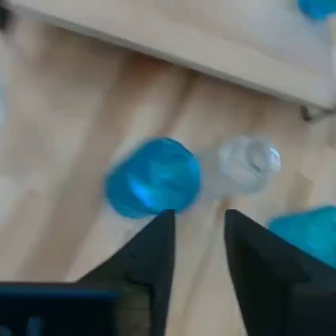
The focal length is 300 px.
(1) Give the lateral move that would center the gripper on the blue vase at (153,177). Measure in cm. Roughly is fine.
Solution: left: 3
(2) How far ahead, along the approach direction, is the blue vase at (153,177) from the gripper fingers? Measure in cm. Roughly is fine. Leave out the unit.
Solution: 12
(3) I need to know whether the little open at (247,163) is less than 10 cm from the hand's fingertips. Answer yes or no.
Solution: no
